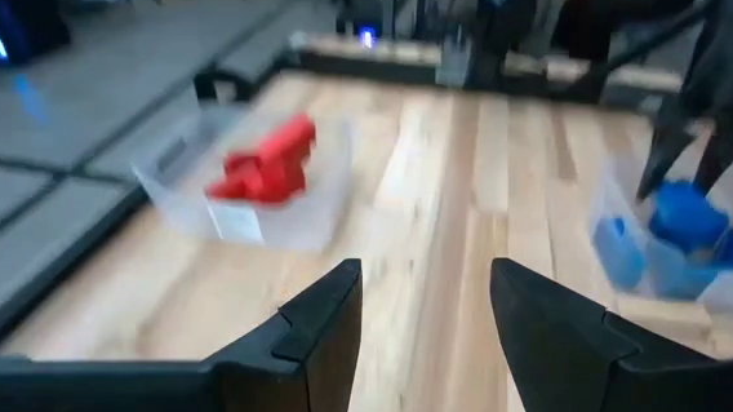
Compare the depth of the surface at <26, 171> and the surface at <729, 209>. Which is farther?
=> the surface at <26, 171>
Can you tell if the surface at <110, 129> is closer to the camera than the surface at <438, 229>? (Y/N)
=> N
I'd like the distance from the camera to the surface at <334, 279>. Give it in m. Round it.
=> around 0.09 metres
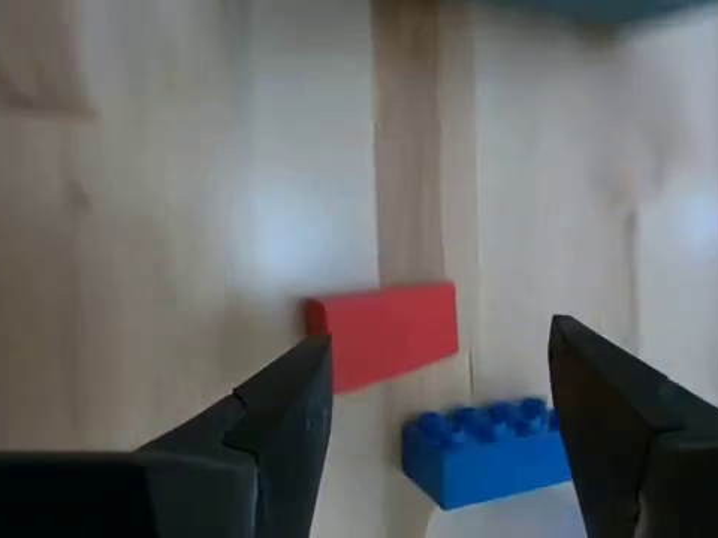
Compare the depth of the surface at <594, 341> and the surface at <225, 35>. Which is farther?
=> the surface at <225, 35>
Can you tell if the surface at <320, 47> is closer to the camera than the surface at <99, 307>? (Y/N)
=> N
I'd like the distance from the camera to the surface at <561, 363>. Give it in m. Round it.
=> around 0.10 metres
